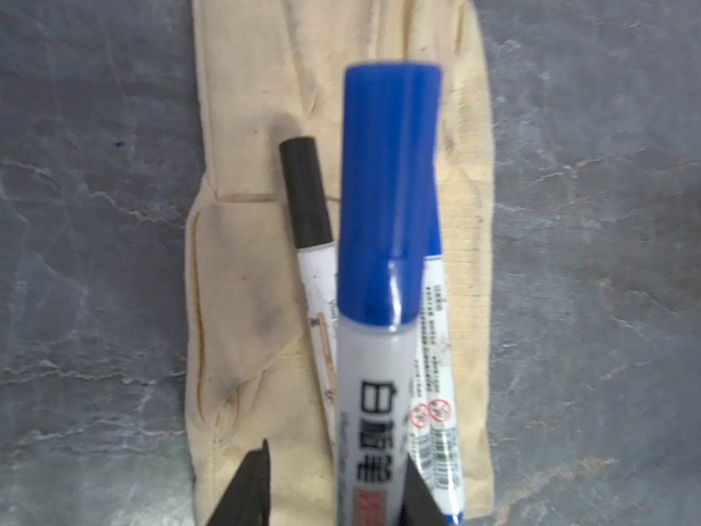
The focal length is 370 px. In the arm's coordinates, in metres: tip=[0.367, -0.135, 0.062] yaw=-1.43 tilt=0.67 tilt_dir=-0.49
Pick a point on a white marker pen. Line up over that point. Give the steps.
White marker pen: at (365, 462)
Going straight down, the gripper lands at: (316, 475)
Offset right in the image ≈ -0.008 m, after correcting for the viewing angle (in raw pixels, the point is right of the landing spot)
Offset up in the image ≈ 0.017 m
Image right, in the arm's axes = (cos(yaw), sin(yaw)) = (cos(-1.43), sin(-1.43)) = (0.140, -0.990)
Image up, in the arm's axes = (-sin(yaw), cos(yaw)) = (0.990, 0.140)
Move = offset right * image right + offset up * image up = -0.008 * (0.140, -0.990) + 0.017 * (0.990, 0.140) = (0.016, 0.010) m
Goal = tip + move = (0.367, -0.135) + (0.016, 0.010) = (0.383, -0.125) m
Length of the move = sqrt(0.016^2 + 0.010^2) = 0.019 m
Lined up before the move (within 0.02 m)? 0.019 < 0.02, so yes
